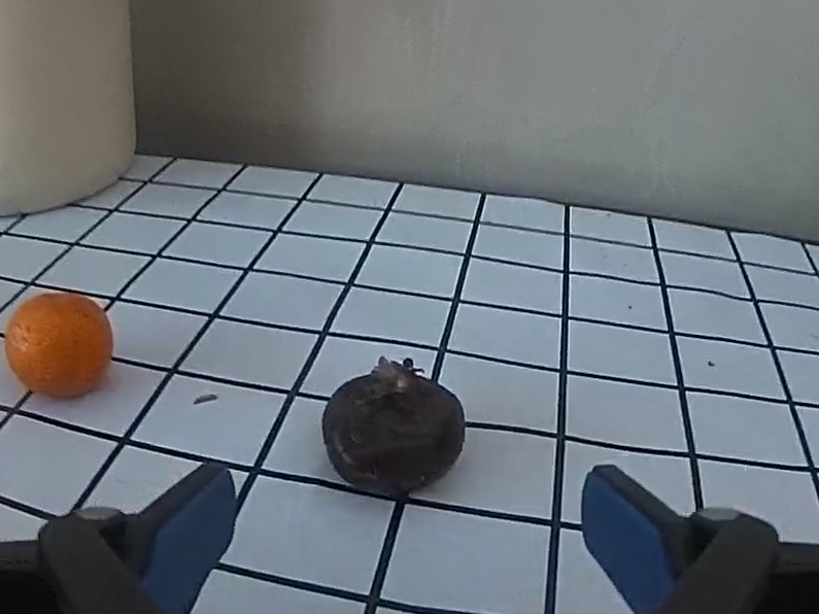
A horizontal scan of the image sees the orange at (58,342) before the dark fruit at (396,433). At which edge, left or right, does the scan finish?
right

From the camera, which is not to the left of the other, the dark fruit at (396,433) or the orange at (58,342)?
the dark fruit

